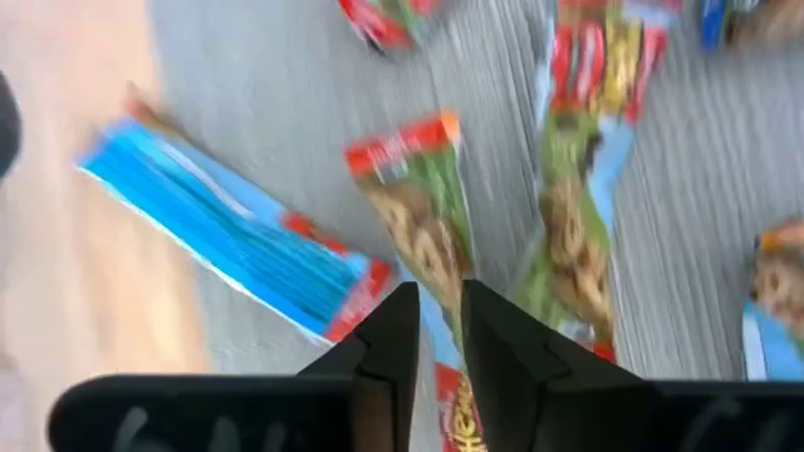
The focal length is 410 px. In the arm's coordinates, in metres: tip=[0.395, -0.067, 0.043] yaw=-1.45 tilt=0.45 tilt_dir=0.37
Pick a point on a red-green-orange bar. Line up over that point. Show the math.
Red-green-orange bar: at (421, 215)
Spot straight below the gripper: (446, 292)
Offset right in the picture ≈ -0.008 m
Offset up in the picture ≈ 0.027 m
Picture right, in the arm's axes = (cos(yaw), sin(yaw)) = (cos(-1.45), sin(-1.45)) = (0.121, -0.993)
Picture up, in the arm's axes = (-sin(yaw), cos(yaw)) = (0.993, 0.121)
Move = offset right · picture right + offset up · picture up = -0.008 · (0.121, -0.993) + 0.027 · (0.993, 0.121) = (0.026, 0.011) m
New position = tip + move = (0.395, -0.067) + (0.026, 0.011) = (0.421, -0.056) m
Length of the move = √(0.026² + 0.011²) = 0.028 m
Lined up before moving (within 0.02 m)? 0.028 ≥ 0.02, so no
